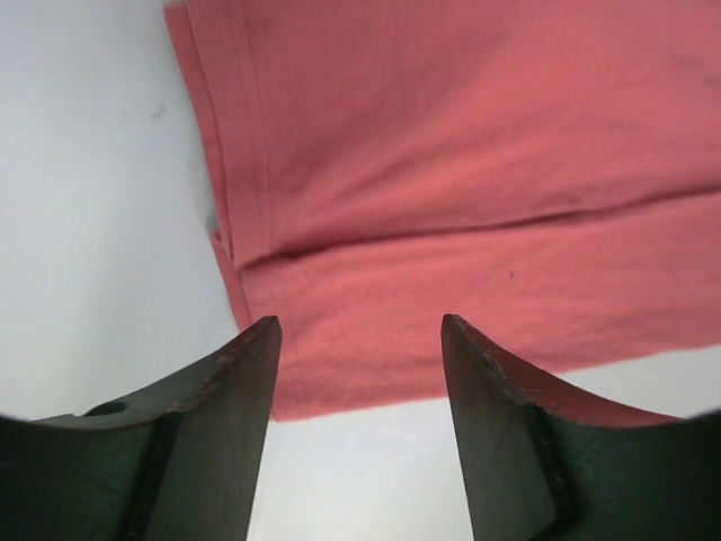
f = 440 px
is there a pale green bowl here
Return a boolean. false
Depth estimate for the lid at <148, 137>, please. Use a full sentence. I can't spot any lid.
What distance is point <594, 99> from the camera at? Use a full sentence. The range from the camera to point <594, 99> is 0.222 m.
